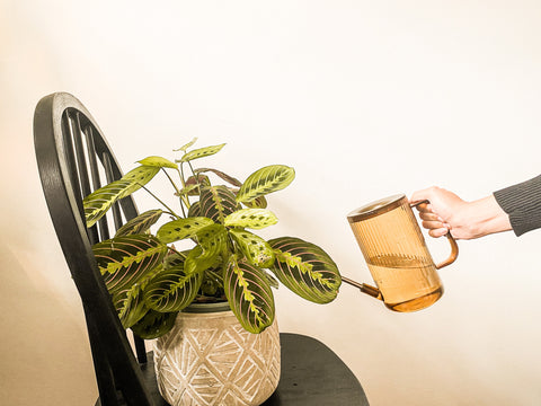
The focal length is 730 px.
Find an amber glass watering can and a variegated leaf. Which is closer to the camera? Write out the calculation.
Amber glass watering can: at (397, 255), depth ≈ 123.8 cm
Variegated leaf: at (249, 296), depth ≈ 107.5 cm
Depths: 107.5 < 123.8
Closer: variegated leaf
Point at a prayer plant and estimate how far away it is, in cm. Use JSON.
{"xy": [212, 248], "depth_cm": 106.3}
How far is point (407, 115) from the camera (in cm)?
184.0
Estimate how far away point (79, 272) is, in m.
0.989
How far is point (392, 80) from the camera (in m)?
1.825
